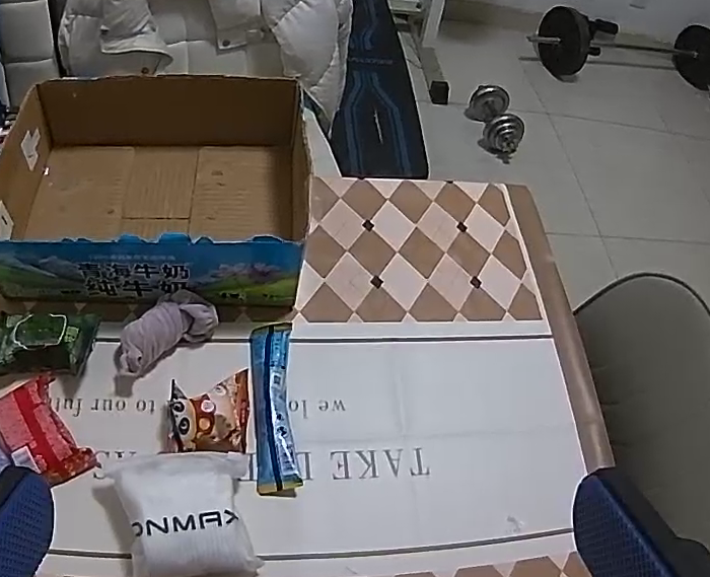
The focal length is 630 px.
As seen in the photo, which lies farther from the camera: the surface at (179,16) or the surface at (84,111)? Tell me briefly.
It's the surface at (179,16).
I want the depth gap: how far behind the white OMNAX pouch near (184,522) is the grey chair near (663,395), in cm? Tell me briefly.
by 13.8 cm
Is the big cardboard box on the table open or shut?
Open at the top
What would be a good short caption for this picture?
Snacks and an empty box on a table
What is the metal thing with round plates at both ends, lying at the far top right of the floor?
A barbell
